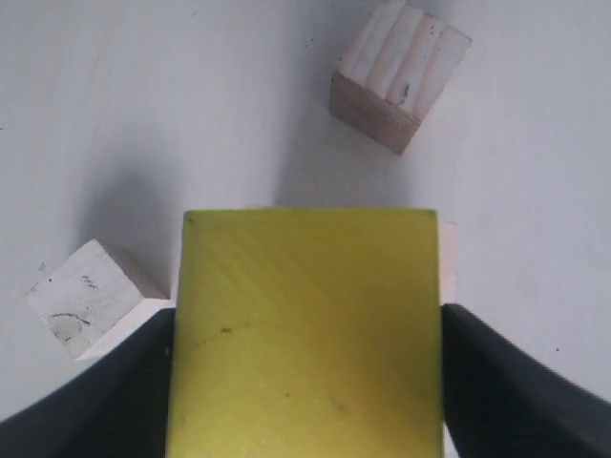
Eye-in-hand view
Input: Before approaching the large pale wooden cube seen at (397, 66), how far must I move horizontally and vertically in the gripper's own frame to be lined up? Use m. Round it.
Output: Right 0.04 m, then up 0.06 m.
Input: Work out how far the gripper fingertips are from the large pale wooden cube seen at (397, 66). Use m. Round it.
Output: 0.15 m.
